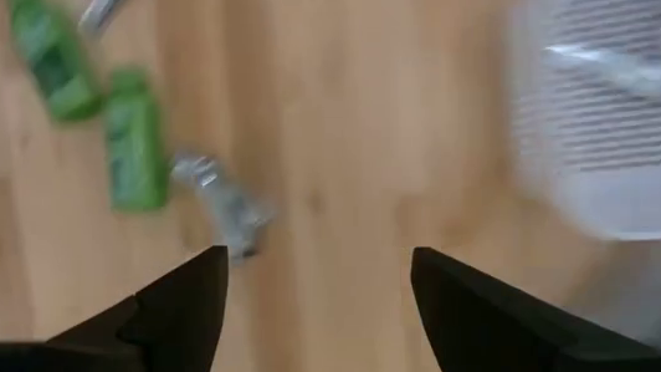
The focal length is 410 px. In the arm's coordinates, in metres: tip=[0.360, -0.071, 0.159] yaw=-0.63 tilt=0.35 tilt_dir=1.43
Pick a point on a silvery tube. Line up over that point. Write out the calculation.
Silvery tube: pixel (618, 69)
Where the gripper would land: (339, 206)
Error right in the image ≈ 0.165 m
Error up in the image ≈ 0.087 m
Image right, in the arm's axes = (cos(yaw), sin(yaw)) = (cos(-0.63), sin(-0.63)) = (0.808, -0.589)
Image up, in the arm's axes = (-sin(yaw), cos(yaw)) = (0.589, 0.808)
Move = error right × image right + error up × image up = 0.165 × (0.808, -0.589) + 0.087 × (0.589, 0.808) = (0.185, -0.027) m
Goal = tip + move = (0.360, -0.071) + (0.185, -0.027) = (0.545, -0.098) m
Length of the move = √(0.185² + (-0.027)²) = 0.187 m
Lined up before the move (within 0.02 m)? 0.187 ≥ 0.02, so no
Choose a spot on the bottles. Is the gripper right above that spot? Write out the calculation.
Bottles: pixel (133, 142)
Where the gripper would land: (339, 206)
Error right in the image ≈ -0.138 m
Error up in the image ≈ 0.044 m
Image right, in the arm's axes = (cos(yaw), sin(yaw)) = (cos(-0.63), sin(-0.63)) = (0.808, -0.589)
Image up, in the arm's axes = (-sin(yaw), cos(yaw)) = (0.589, 0.808)
Move = error right × image right + error up × image up = -0.138 × (0.808, -0.589) + 0.044 × (0.589, 0.808) = (-0.086, 0.117) m
Goal = tip + move = (0.360, -0.071) + (-0.086, 0.117) = (0.274, 0.046) m
Length of the move = √((-0.086)² + 0.117²) = 0.145 m
Lined up (within 0.02 m)? 0.145 ≥ 0.02, so no
